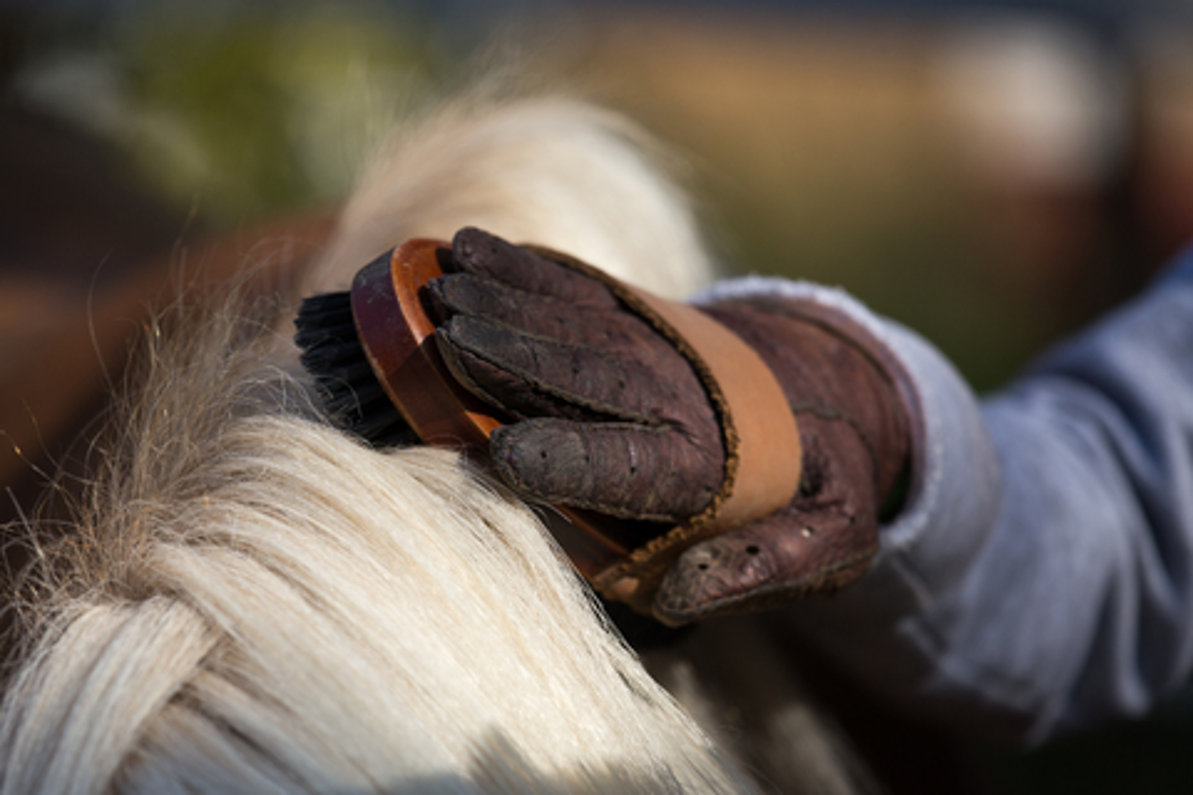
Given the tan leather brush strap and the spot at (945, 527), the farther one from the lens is the spot at (945, 527).
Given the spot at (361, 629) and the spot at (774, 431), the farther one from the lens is the spot at (774, 431).
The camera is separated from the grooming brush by 36.8 centimeters.
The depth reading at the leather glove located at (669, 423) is 38.5 centimeters.
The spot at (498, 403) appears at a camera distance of 36.1 centimeters.
